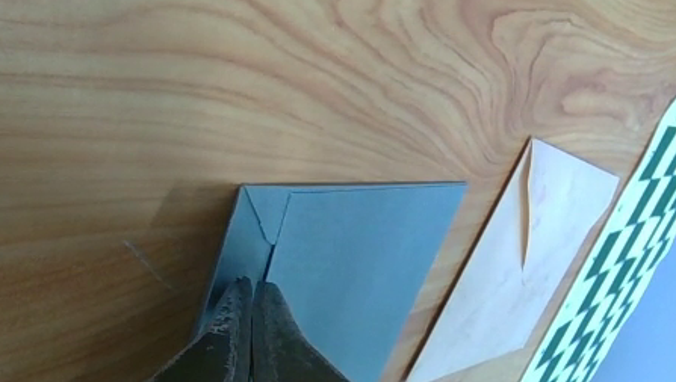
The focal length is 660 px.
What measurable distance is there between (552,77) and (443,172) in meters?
0.064

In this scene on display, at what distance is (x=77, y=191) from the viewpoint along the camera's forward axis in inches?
3.99

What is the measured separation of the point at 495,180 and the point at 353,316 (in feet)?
0.261

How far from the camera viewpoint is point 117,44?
3.76 inches

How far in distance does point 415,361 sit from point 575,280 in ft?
0.659

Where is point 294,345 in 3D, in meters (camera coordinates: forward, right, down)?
(0.104, -0.007, 0.025)

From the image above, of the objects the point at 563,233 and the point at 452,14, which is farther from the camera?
the point at 563,233

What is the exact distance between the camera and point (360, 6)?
5.42 inches

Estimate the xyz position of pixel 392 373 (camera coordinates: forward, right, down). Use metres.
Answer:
(0.255, 0.021, 0.071)

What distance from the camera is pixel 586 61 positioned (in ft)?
0.850

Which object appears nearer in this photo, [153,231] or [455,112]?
[153,231]

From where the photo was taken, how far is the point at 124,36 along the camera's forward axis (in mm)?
96

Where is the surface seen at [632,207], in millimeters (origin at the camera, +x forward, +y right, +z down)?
(462, 195, 12)

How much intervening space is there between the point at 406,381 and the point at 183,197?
6.92 inches

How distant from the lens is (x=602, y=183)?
1.176 feet

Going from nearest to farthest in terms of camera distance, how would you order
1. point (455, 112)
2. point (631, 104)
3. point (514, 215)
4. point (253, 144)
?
point (253, 144) < point (455, 112) < point (514, 215) < point (631, 104)

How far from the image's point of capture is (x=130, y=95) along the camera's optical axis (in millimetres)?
101

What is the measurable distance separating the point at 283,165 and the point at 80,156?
51 millimetres

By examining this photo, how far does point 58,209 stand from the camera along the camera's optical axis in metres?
0.100

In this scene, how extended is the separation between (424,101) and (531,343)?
29.5 cm

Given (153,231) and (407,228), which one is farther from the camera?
(407,228)

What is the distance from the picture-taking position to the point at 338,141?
15.3 cm

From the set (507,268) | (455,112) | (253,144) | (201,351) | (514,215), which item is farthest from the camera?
(507,268)
